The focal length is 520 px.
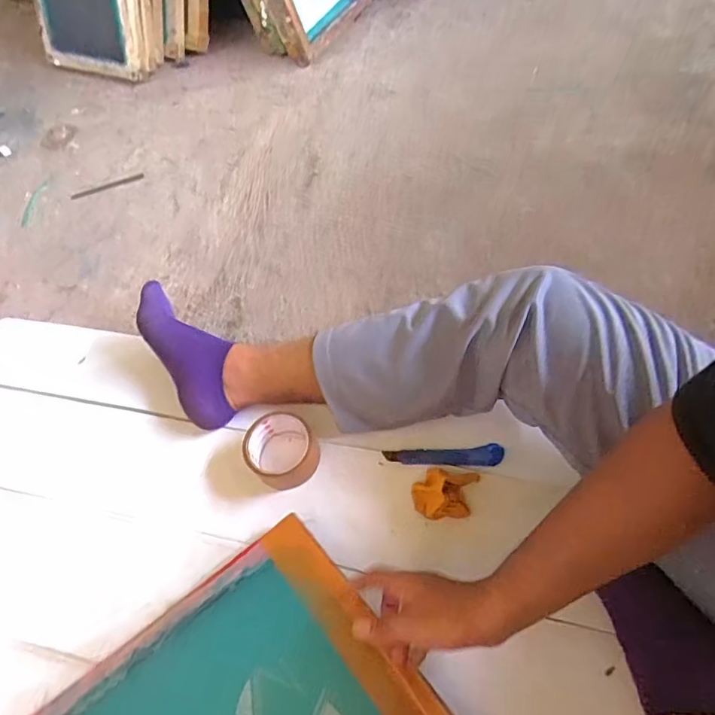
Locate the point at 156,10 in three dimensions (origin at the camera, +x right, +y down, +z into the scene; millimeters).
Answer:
(-479, -828, 1249)

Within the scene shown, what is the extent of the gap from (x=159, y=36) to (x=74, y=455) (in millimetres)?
1067

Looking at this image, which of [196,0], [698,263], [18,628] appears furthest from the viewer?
[196,0]

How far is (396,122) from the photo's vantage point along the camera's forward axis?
3.667 ft

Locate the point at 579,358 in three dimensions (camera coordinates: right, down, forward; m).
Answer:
(0.229, 0.001, 0.537)

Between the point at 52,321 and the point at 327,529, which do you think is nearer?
the point at 327,529

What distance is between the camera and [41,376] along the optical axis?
800mm

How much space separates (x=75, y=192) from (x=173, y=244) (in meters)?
0.305

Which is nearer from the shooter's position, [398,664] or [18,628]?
[398,664]

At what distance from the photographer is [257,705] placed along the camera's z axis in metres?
0.507

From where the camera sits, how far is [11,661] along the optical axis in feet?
1.903

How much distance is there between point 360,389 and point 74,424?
42.5cm

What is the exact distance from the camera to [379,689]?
0.511 m

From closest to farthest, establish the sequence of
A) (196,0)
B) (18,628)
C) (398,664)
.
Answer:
1. (398,664)
2. (18,628)
3. (196,0)

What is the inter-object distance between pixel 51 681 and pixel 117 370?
0.401 metres

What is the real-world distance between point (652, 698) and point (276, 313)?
26.26 inches

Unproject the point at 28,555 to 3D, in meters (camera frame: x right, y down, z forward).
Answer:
(-0.411, 0.248, 0.653)

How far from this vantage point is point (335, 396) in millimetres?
675

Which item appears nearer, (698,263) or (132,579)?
(132,579)

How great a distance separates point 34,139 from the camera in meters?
1.152

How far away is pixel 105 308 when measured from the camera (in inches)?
34.99

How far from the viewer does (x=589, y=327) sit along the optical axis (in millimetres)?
527

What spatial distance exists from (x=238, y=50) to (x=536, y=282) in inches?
44.94
